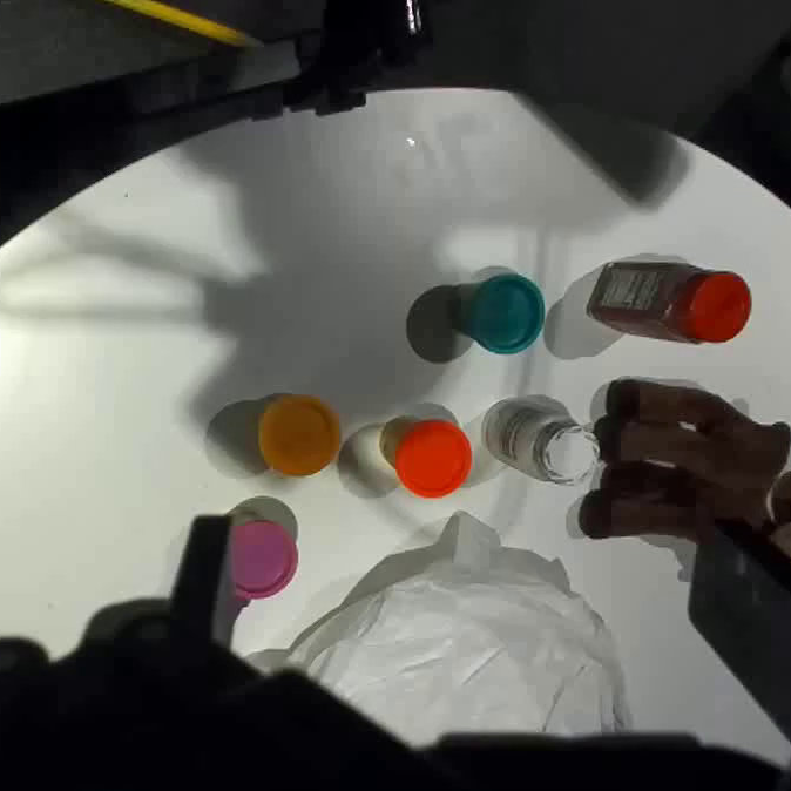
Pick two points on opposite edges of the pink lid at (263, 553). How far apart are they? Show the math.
Real size ≈ 4.8 cm
Endpoints: (263, 521), (263, 597)
Apparent size = 597 - 521 = 76 px
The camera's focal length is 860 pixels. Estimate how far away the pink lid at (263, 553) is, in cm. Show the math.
Distance from the camera = focal length × real size / apparent size = 860 × 4.8 / 76 = 54.3 cm
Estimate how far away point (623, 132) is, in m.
0.59
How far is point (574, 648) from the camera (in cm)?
65.8
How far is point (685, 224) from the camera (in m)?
0.62
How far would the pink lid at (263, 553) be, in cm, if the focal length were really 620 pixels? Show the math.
Distance from the camera = focal length × real size / apparent size = 620 × 4.8 / 76 = 39.2 cm
